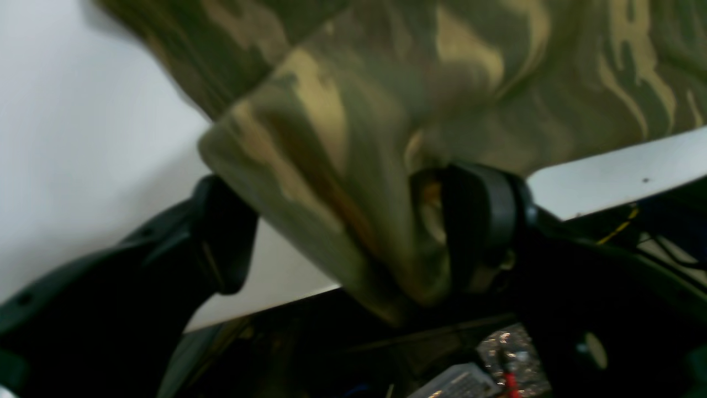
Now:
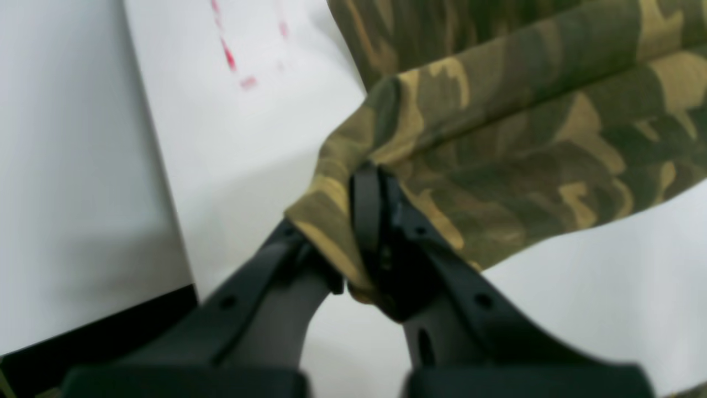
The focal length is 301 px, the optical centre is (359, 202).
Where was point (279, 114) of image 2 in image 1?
out of view
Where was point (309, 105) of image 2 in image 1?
out of view
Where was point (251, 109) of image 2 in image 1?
out of view
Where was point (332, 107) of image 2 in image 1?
out of view
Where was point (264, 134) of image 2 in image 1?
out of view
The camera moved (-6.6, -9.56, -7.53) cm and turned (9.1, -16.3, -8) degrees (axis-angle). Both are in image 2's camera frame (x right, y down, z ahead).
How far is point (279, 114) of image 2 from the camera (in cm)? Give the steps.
Match in image 1: out of view, so can't triangulate
Depth: about 31.7 cm
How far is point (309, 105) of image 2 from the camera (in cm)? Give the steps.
Match in image 1: out of view, so can't triangulate
Depth: about 30.0 cm
